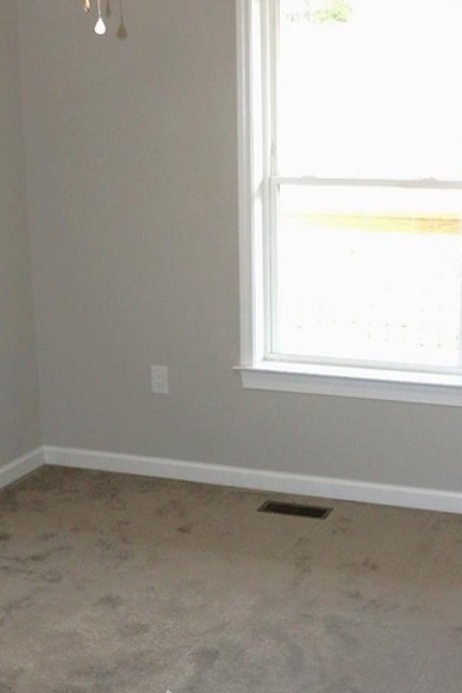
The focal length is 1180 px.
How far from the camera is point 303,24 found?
15.3ft

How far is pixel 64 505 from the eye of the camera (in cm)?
482

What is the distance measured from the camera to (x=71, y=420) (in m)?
5.30

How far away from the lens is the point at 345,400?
4.78 metres

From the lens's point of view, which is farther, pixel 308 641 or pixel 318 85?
pixel 318 85

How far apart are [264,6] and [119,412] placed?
179 centimetres

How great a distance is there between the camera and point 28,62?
16.4 feet

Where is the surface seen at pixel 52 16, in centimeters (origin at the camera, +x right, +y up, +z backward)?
(-72, 134, -493)

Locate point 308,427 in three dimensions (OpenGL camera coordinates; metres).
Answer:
(0.32, -0.34, -4.87)

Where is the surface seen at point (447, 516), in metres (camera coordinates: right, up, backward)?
(0.86, -0.67, -4.63)

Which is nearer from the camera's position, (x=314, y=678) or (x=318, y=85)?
(x=314, y=678)

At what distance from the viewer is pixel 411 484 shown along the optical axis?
15.5 feet

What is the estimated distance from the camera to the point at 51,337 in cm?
524

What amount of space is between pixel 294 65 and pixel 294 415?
4.56 ft

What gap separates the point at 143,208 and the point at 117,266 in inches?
10.9

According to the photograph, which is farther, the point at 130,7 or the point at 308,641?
the point at 130,7

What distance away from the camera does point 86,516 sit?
4687 millimetres

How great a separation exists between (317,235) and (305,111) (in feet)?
1.60

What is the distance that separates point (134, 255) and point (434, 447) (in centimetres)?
147

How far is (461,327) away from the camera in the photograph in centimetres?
461

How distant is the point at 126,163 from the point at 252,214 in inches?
22.7
